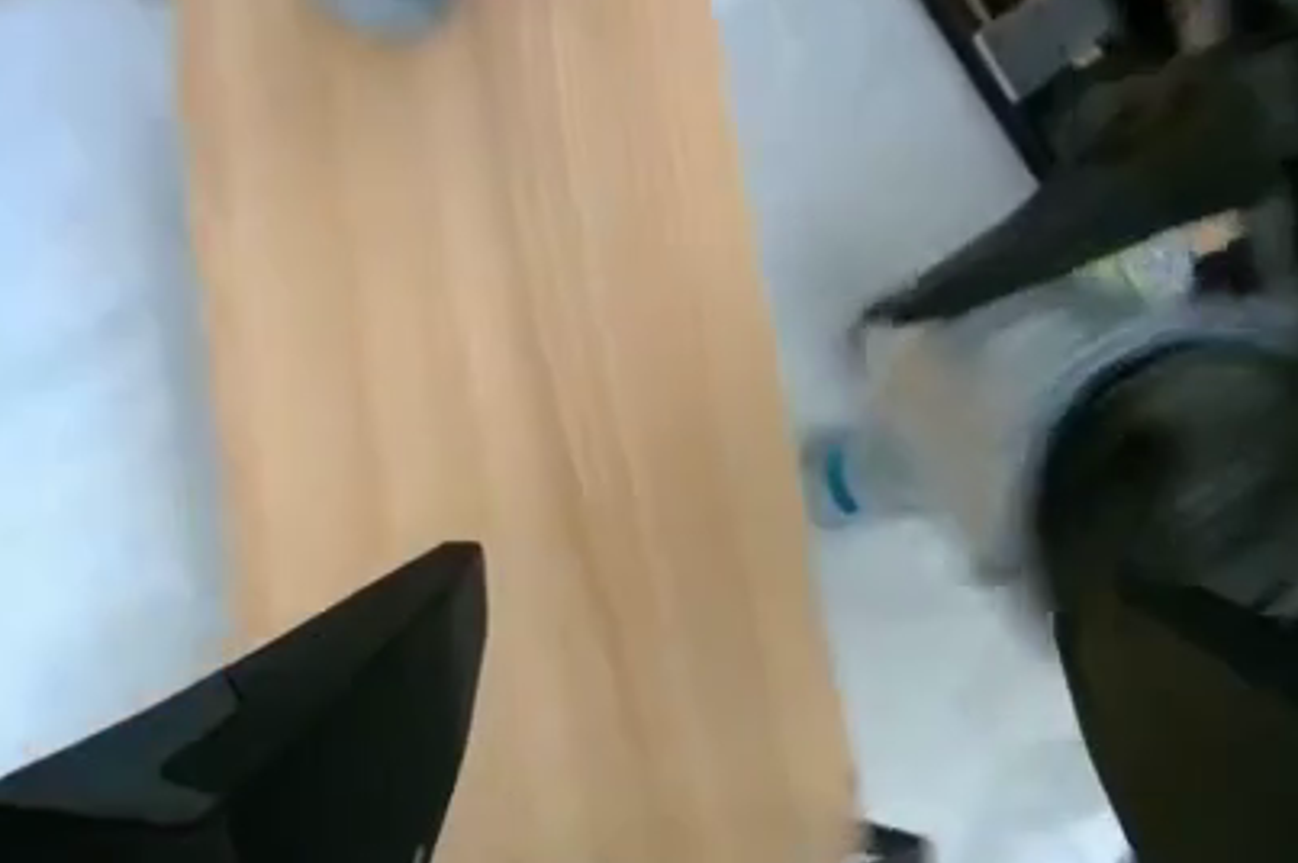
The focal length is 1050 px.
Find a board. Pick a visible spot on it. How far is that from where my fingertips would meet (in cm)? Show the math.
Where the fingertips would meet: pixel (766, 586), depth: about 11.0 cm
Board: pixel (504, 394), depth: about 33.5 cm
Forward = object depth - fingertip depth = 33.5 - 11.0 = 22.5 cm
Right of the fingertips: about -6.3 cm
Down from the fingertips: about -2.2 cm
Straight-line distance = sqrt(forward^2 + right^2 + down^2) = sqrt(22.5^2 + (-6.3)^2 + (-2.2)^2) = 23.5 cm
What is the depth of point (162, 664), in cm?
40.6
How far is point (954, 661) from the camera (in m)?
0.581
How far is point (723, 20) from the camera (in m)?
0.597
